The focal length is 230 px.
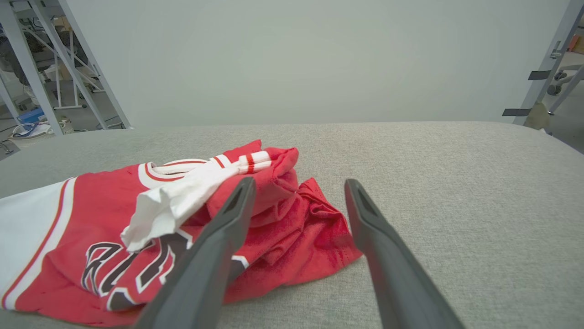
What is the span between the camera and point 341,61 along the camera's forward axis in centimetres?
54.5

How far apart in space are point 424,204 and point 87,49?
91.8 centimetres

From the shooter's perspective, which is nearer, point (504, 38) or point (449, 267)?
point (449, 267)

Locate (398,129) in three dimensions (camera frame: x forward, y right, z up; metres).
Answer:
(0.365, 0.176, 0.056)

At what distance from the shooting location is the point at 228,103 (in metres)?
0.658

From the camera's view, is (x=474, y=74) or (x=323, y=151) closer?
(x=323, y=151)

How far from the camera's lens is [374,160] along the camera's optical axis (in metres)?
0.287

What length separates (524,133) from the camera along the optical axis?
34.0cm

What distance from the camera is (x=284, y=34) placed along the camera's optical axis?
20.86 inches

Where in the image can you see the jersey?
(91,206)

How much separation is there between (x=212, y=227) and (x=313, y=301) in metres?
0.119

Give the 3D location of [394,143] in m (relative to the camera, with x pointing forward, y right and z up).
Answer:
(0.320, 0.148, 0.030)

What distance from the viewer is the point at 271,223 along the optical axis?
0.145 metres

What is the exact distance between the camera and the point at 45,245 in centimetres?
19.3

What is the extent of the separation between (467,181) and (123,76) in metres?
0.871

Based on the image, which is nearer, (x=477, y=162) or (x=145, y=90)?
(x=477, y=162)

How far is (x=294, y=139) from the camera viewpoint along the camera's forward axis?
353mm

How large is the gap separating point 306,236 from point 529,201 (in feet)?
0.779
